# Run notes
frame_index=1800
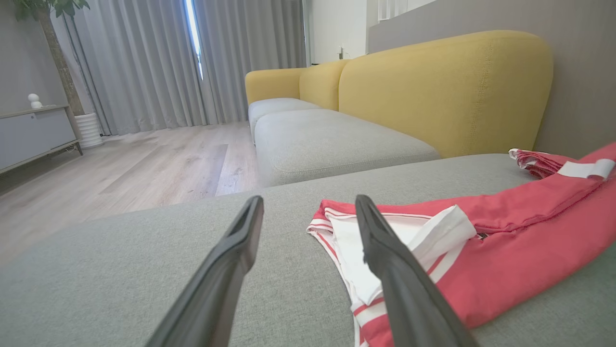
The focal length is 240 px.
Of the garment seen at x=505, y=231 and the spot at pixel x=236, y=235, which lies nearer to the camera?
The spot at pixel x=236, y=235 is closer.
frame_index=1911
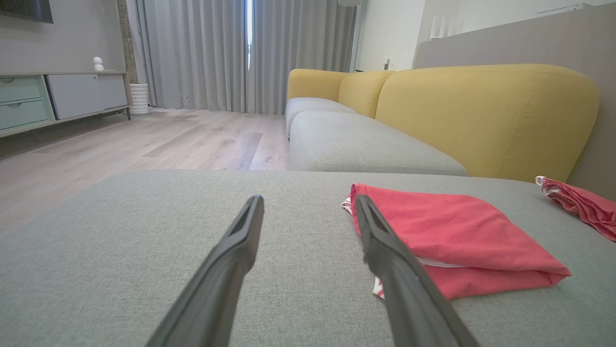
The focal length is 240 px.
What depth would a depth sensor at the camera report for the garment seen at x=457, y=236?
Close to 258 mm.
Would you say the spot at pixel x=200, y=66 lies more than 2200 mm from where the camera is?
Yes
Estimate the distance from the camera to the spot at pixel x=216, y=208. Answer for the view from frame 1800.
The spot at pixel x=216, y=208 sits about 384 mm away.
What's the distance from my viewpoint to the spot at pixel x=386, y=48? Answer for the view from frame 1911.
The spot at pixel x=386, y=48 sits about 2248 mm away.
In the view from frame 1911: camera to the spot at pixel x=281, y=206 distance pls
Roughly 341 mm from the viewpoint.
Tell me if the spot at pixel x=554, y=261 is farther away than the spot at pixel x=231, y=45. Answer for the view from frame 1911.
No
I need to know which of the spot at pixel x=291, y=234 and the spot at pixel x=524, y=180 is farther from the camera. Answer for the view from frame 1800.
My answer is the spot at pixel x=524, y=180.
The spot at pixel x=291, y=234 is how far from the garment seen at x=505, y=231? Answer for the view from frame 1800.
245 mm
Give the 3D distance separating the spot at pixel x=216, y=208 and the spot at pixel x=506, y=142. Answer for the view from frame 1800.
It comes to 849 mm.
